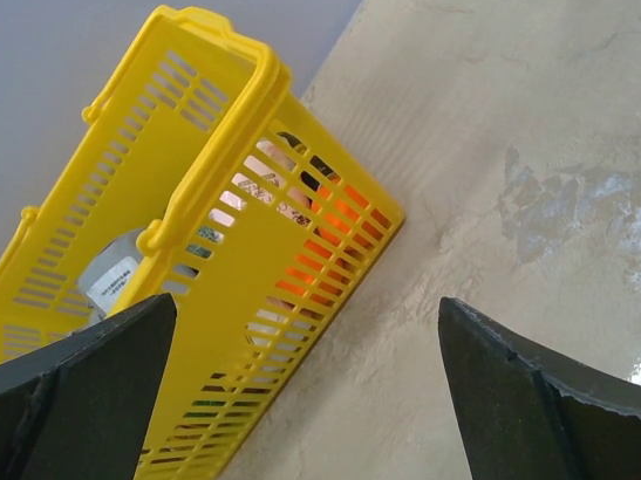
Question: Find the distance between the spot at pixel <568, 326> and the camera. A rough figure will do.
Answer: Around 13 in

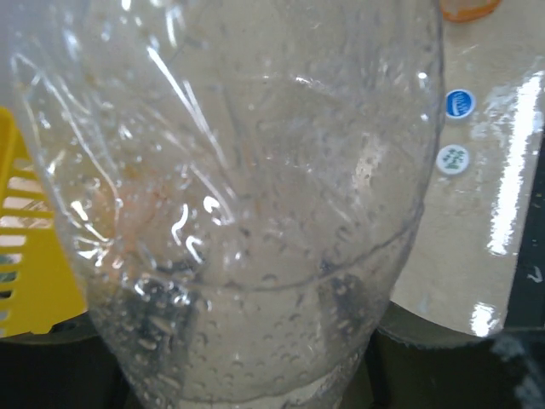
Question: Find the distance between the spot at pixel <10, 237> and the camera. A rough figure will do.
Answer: Around 10 in

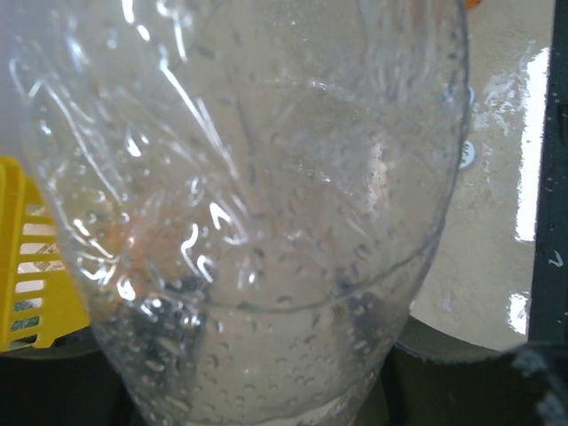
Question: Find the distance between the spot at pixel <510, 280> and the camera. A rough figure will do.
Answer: Around 12 in

